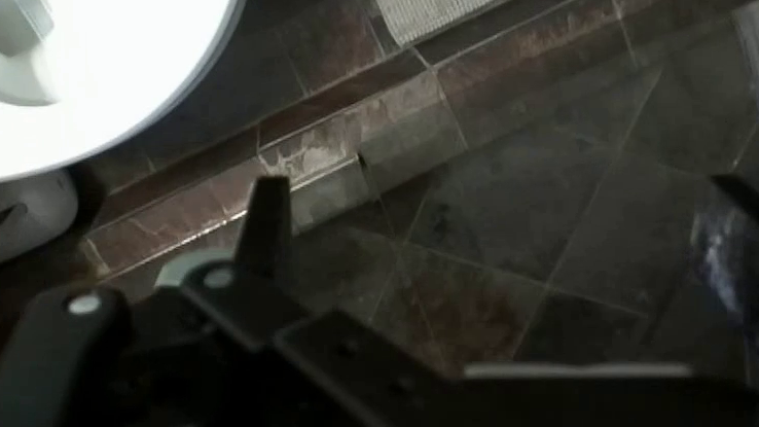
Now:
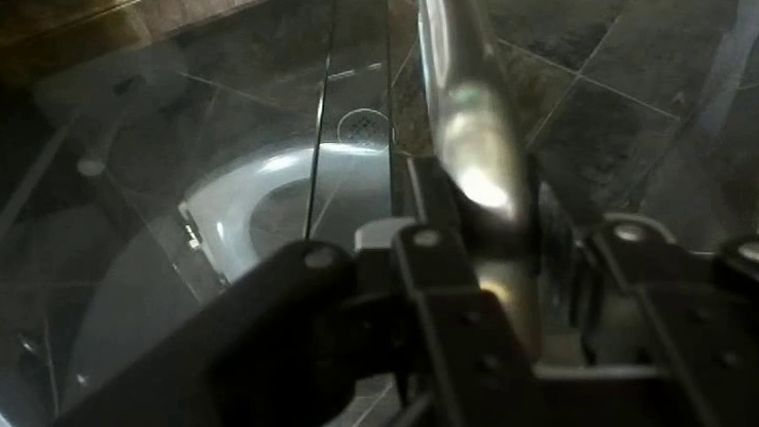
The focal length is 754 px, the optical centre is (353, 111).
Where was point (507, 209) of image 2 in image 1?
out of view
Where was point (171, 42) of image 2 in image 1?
hidden
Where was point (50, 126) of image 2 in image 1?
hidden
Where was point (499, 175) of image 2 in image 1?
moved
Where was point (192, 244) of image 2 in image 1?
out of view
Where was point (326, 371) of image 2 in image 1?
on the gripper
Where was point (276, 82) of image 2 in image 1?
hidden
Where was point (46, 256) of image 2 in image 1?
out of view
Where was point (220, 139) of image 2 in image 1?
hidden
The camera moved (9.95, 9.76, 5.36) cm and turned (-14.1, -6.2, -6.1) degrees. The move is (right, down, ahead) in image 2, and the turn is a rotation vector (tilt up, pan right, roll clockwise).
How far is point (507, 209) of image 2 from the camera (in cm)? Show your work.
Same point in image 1: out of view, so can't triangulate
Depth by eye: about 15.4 cm
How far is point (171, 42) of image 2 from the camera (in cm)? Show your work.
Same point in image 1: hidden, so can't triangulate
Depth by eye: about 132.5 cm
